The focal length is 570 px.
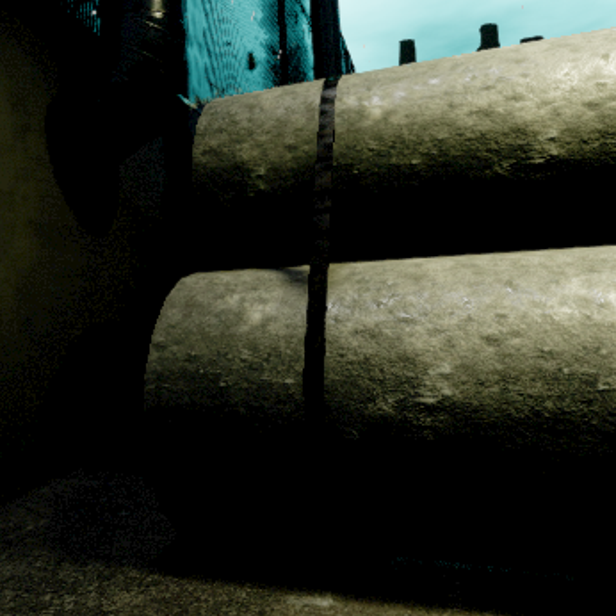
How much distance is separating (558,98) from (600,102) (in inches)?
10.1

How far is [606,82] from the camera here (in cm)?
413

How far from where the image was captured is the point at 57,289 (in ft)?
19.9

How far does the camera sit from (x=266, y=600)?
136 inches

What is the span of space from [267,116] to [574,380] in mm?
2976

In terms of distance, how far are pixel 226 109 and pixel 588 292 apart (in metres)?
3.16

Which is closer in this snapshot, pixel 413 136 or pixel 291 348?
pixel 291 348

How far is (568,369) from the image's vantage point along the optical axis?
10.8ft

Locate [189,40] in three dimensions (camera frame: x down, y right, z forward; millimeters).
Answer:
(-4777, -2122, 9538)

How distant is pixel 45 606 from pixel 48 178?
4372 mm

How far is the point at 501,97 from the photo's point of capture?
426 centimetres

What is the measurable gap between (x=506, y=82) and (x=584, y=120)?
0.59 meters

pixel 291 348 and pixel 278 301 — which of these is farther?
pixel 278 301

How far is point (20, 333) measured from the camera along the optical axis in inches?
215

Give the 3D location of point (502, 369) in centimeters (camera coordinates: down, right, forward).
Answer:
(31, 103, 336)

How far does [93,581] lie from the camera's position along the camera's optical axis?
11.9ft

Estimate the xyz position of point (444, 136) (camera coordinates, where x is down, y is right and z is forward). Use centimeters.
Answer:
(-128, 96, 429)

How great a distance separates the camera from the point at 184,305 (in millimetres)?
4045

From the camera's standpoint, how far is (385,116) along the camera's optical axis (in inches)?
174

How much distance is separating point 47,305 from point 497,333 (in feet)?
15.1

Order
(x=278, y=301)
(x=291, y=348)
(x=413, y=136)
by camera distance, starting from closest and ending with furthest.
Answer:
(x=291, y=348) < (x=278, y=301) < (x=413, y=136)

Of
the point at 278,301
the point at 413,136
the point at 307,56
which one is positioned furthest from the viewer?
the point at 307,56
